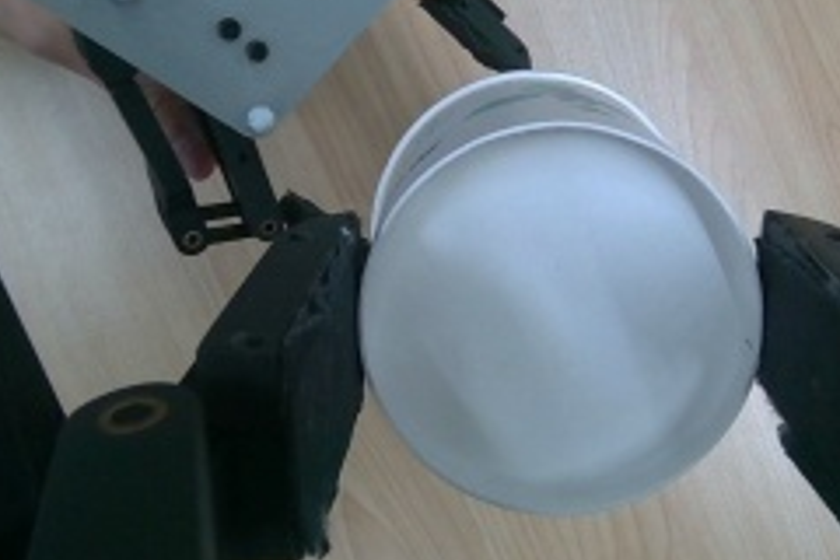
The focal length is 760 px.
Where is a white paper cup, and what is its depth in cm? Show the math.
Position in the image: (561, 288)
Opposite edges: (407, 442), (684, 165)
Size in the image = √((684 − 407)² + (442 − 165)²) = 392 px
Actual size ≈ 4.8 cm
Distance = focal length × actual size ÷ size in the image = 760 × 4.8 ÷ 392 = 9.3 cm
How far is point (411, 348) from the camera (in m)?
0.09
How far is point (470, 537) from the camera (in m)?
0.36
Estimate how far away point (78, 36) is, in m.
0.18
